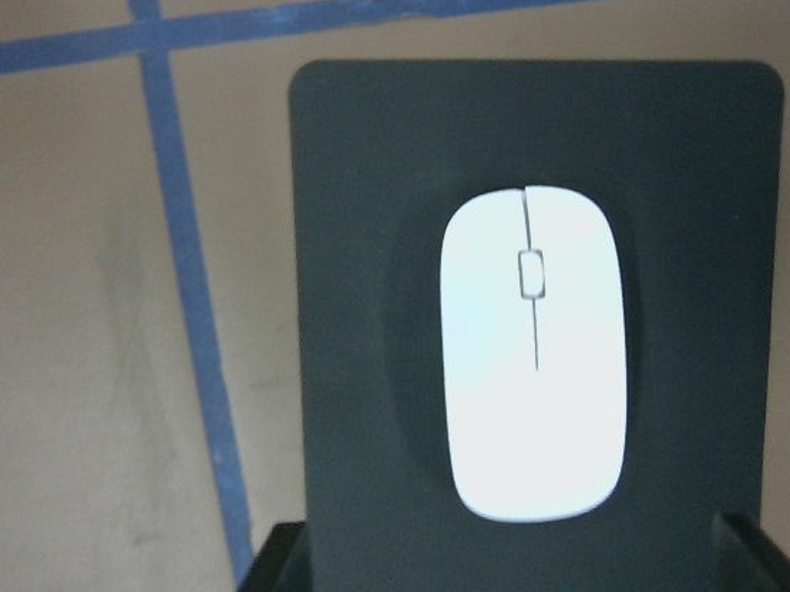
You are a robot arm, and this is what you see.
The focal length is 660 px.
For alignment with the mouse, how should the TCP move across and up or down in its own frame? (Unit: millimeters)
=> In the plane normal to the approach direction, the tool must move to align with the mouse by 12mm to the right and 37mm up.
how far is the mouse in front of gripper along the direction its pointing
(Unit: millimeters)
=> In the gripper's forward direction, the gap from the tips to the mouse measures 61mm.
